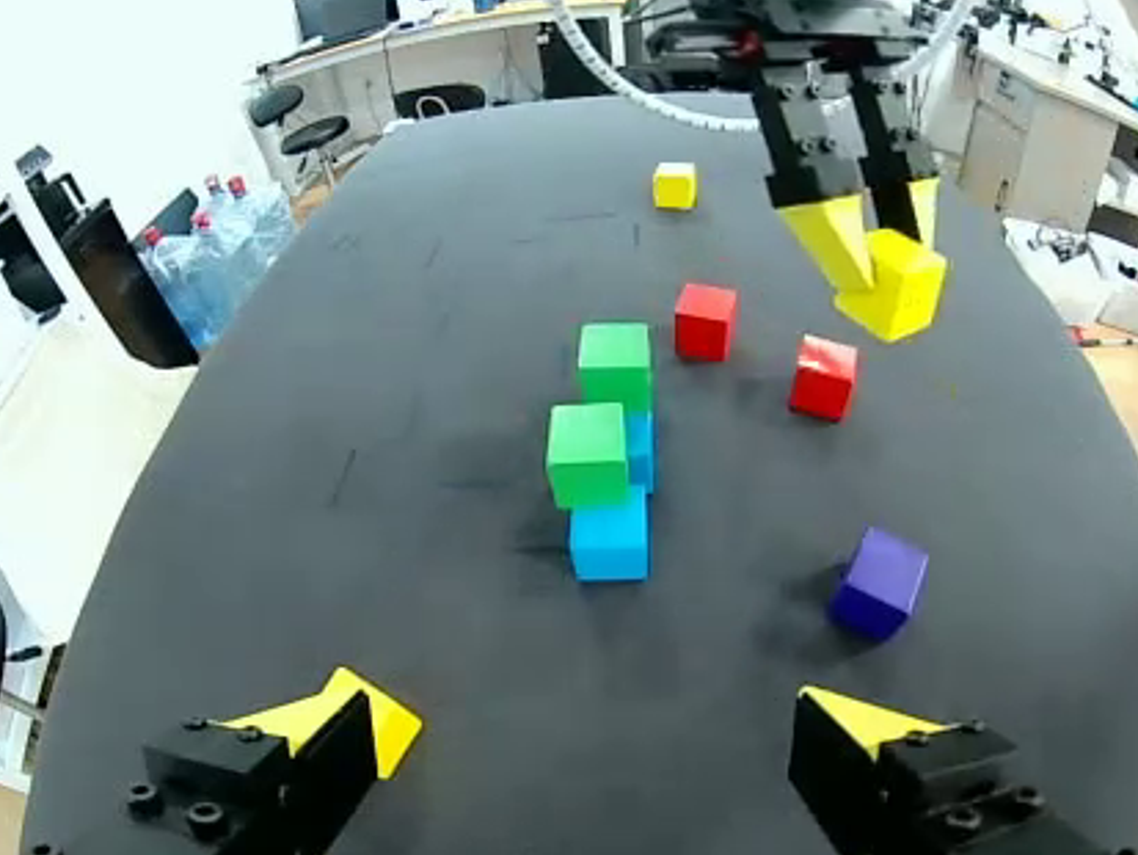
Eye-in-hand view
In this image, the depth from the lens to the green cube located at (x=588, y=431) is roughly 22.3 cm.
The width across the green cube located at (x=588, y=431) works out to 3.0 cm.
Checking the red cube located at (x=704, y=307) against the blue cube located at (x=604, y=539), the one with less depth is the blue cube.
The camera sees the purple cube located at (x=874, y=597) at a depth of 19.9 cm.
